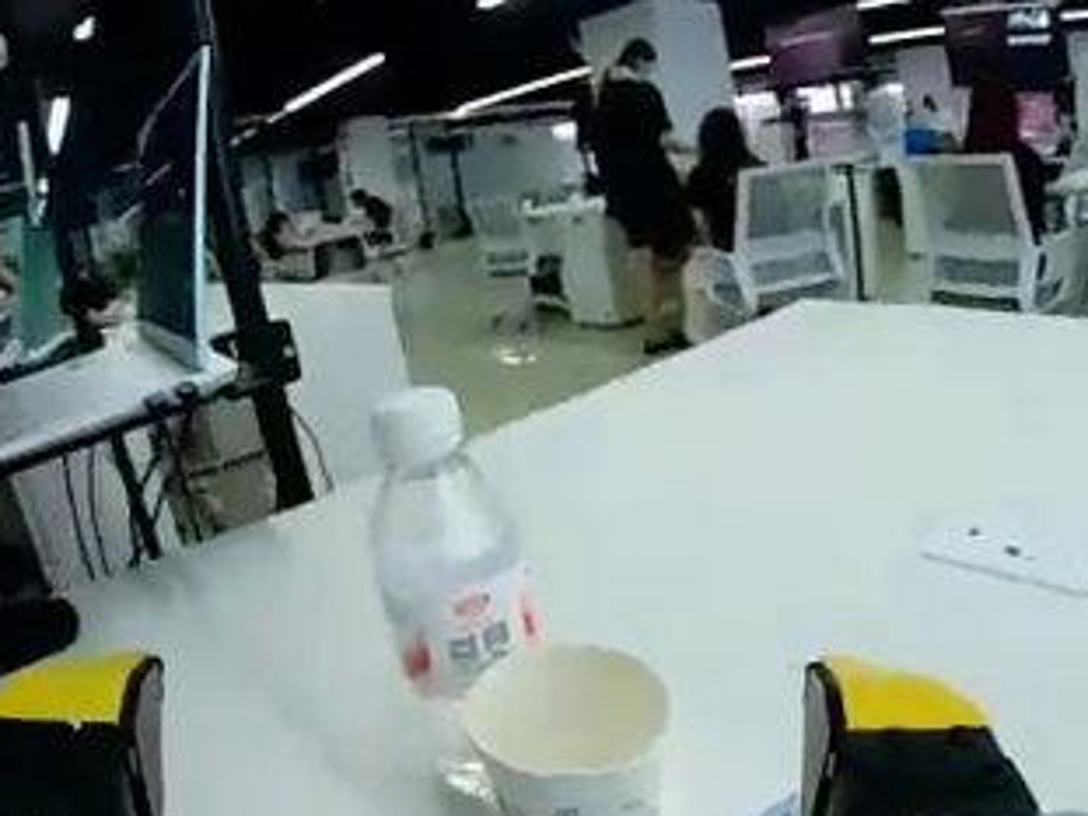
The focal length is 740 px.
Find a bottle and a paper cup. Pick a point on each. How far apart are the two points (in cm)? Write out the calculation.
Bottle: at (446, 541), depth ≈ 25.6 cm
Paper cup: at (561, 719), depth ≈ 22.5 cm
Offset across the image ≈ 6.9 cm
Depth offset = 25.6 - 22.5 = 3.1 cm
Total distance = √(offset across the image² + depth offset²) = √(6.9² + 3.1²) = 7.6 cm
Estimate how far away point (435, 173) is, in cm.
540.8
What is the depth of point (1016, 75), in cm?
234.3
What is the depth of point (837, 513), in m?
0.450
